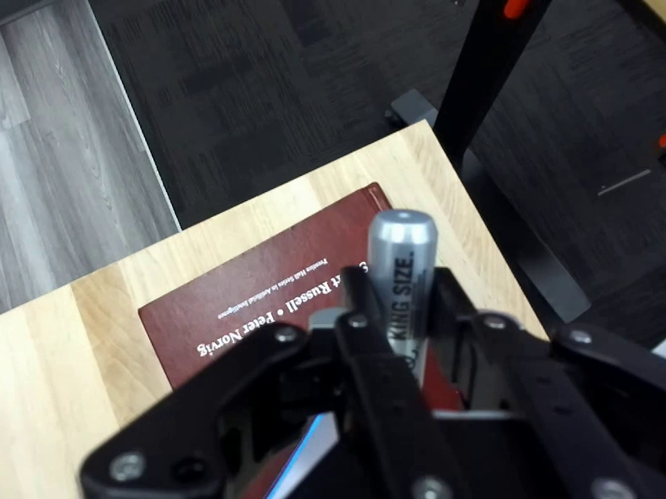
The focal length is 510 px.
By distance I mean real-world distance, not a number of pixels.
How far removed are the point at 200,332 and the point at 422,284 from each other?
235 millimetres

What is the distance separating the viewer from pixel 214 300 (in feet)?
1.174

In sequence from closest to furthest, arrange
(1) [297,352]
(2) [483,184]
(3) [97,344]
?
(1) [297,352] → (3) [97,344] → (2) [483,184]

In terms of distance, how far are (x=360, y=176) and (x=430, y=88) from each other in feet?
3.401

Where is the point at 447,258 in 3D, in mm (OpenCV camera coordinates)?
(88, 7, 397)

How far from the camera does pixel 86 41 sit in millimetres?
1418

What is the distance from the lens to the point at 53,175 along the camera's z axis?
4.423 feet

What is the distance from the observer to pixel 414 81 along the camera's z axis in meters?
1.360

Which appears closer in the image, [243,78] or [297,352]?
[297,352]

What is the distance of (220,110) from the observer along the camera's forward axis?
1.364m

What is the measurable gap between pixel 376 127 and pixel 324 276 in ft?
3.433

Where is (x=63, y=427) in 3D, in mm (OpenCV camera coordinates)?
(-206, 136, 379)

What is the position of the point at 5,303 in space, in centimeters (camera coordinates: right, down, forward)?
(-85.7, 14.1, 128.6)

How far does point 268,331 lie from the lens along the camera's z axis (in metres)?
0.120

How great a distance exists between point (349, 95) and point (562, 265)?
69.3 centimetres

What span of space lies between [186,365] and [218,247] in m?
0.099

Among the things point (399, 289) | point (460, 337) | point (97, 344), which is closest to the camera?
point (460, 337)

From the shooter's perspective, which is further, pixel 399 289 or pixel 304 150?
pixel 304 150

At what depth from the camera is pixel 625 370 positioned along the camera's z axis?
112mm

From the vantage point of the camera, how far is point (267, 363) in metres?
0.108

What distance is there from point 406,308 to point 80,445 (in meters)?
0.331

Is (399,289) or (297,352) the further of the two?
(399,289)

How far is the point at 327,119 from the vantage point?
4.428 ft
